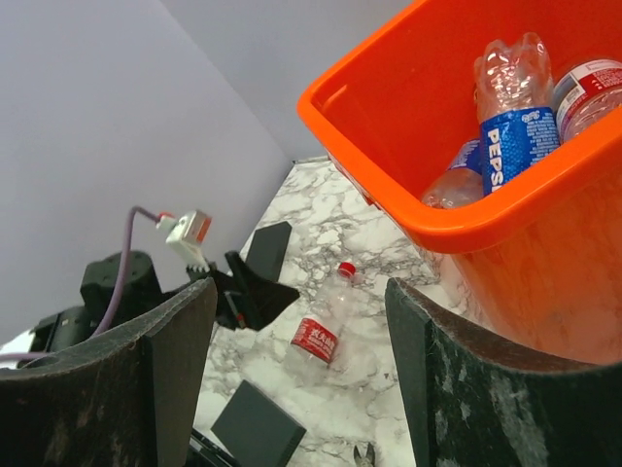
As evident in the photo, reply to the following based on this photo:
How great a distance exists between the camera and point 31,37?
687 millimetres

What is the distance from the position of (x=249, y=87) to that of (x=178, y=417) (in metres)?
0.99

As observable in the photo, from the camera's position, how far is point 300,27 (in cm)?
77.3

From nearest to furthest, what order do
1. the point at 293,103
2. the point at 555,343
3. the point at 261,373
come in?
the point at 555,343
the point at 261,373
the point at 293,103

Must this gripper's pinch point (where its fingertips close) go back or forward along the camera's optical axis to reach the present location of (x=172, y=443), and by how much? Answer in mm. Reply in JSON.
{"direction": "back", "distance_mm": 46}

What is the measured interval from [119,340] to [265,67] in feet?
3.03

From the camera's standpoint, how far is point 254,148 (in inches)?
42.28

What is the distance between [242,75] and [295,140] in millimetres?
225

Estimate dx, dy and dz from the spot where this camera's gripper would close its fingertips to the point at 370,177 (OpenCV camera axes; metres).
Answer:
(0.044, -0.059, 0.110)

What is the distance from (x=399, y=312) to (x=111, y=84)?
0.88m

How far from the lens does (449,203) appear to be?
0.34 meters

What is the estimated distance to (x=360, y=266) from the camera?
0.74 meters

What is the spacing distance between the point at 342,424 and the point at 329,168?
64.1 centimetres

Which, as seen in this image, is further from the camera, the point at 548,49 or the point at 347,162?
the point at 548,49

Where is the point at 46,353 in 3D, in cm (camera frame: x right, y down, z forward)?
(-27.2, 11.9, 38.2)

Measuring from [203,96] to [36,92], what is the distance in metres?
0.36

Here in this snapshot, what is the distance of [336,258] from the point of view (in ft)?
2.58

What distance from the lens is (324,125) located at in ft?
1.12

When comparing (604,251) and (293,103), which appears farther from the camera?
(293,103)

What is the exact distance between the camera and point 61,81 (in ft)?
2.38

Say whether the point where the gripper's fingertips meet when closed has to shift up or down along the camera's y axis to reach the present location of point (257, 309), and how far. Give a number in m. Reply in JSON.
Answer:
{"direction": "down", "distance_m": 0.069}

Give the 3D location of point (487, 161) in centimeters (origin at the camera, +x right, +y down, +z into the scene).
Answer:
(15.2, -6.5, 33.1)

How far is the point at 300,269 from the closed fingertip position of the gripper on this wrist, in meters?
0.68

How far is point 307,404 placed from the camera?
0.61 m

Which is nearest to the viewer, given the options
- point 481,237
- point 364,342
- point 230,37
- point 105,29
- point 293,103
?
point 481,237

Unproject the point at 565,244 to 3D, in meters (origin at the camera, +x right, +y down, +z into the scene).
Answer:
(0.156, 0.005, 0.235)

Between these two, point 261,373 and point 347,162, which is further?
point 261,373
